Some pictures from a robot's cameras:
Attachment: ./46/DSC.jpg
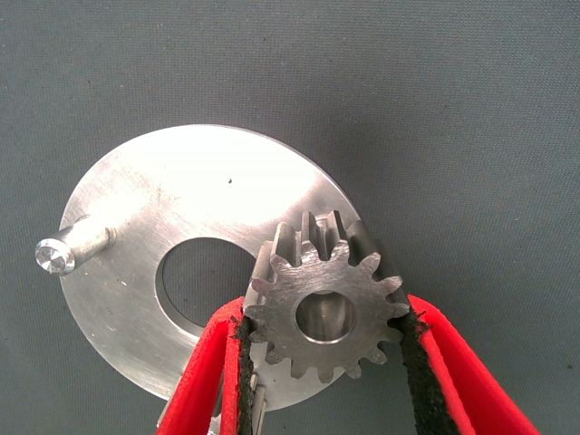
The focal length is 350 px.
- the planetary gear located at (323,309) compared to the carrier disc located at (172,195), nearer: the planetary gear
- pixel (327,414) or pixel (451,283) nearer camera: pixel (451,283)
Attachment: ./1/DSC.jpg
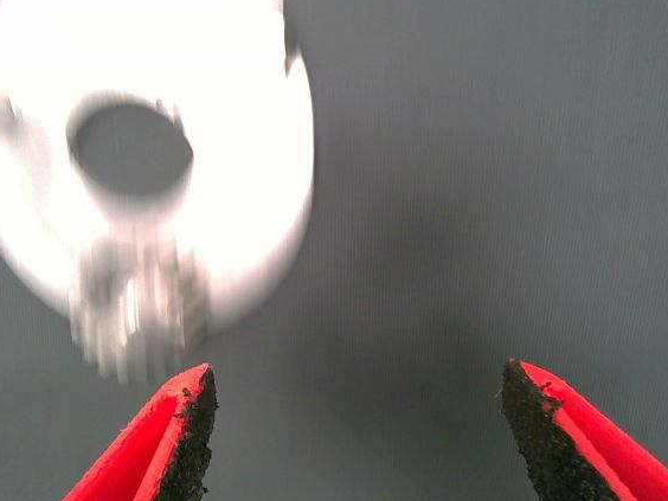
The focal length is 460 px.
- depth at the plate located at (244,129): 17 centimeters
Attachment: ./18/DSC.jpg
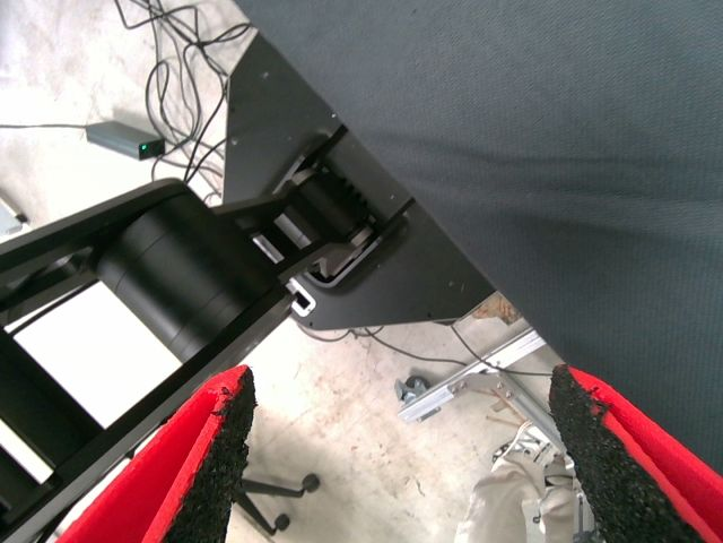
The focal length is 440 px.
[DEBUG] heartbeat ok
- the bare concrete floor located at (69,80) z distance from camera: 149 centimeters
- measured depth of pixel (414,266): 82 centimeters
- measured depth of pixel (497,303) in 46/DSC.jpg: 14 centimeters
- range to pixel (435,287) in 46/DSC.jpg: 14 centimeters
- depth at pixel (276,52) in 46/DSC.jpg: 12 centimeters
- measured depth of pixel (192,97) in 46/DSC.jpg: 13 centimeters
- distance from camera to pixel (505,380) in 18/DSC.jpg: 112 centimeters
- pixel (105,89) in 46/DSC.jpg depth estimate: 13 centimeters
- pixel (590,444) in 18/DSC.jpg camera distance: 8 centimeters
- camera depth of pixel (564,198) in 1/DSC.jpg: 17 centimeters
